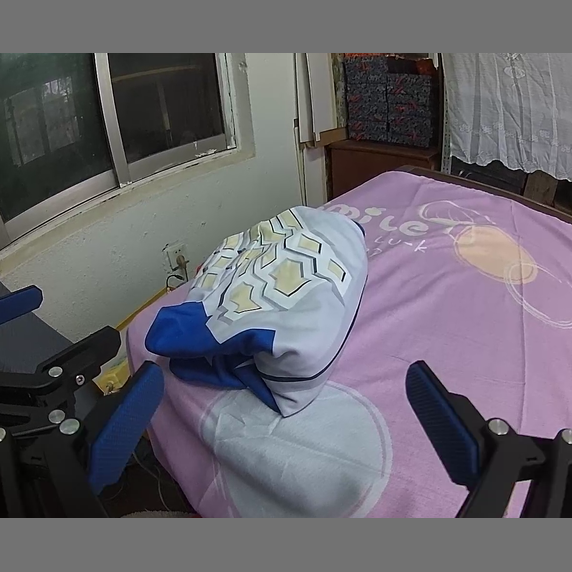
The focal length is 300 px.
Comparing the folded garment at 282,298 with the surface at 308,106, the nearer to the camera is the folded garment at 282,298.
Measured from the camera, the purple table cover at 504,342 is 266 mm away.
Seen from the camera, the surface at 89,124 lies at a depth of 810 mm.
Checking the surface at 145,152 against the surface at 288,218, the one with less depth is the surface at 288,218.
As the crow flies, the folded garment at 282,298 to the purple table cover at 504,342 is 258 mm.
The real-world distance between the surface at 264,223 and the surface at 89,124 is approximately 992 mm.
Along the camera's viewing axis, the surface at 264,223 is 367 mm out.
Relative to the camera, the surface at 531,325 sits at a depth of 276 mm.
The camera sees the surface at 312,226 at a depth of 319 mm.
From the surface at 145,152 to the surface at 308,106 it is 868 mm.
